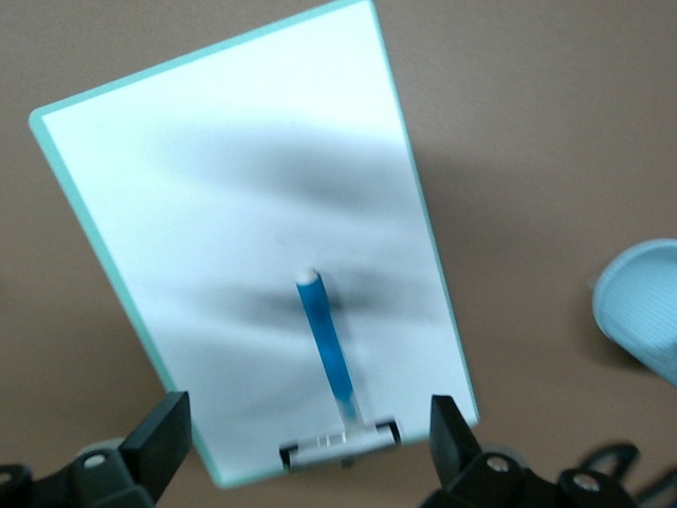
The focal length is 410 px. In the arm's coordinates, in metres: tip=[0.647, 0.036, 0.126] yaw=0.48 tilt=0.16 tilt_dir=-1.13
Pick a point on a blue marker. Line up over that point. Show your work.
Blue marker: pixel (311, 288)
Spot straight below the gripper: (324, 295)
Offset right in the image ≈ -0.008 m
Offset up in the image ≈ 0.006 m
Image right, in the arm's axes = (cos(yaw), sin(yaw)) = (cos(0.48), sin(0.48)) = (0.887, 0.462)
Image up, in the arm's axes = (-sin(yaw), cos(yaw)) = (-0.462, 0.887)
Move = offset right × image right + offset up × image up = -0.008 × (0.887, 0.462) + 0.006 × (-0.462, 0.887) = (-0.010, 0.002) m
New position = tip + move = (0.647, 0.036) + (-0.010, 0.002) = (0.637, 0.038) m
Distance to move = √((-0.010)² + 0.002²) = 0.010 m
Lined up before the move (within 0.02 m)? 0.010 < 0.02, so yes
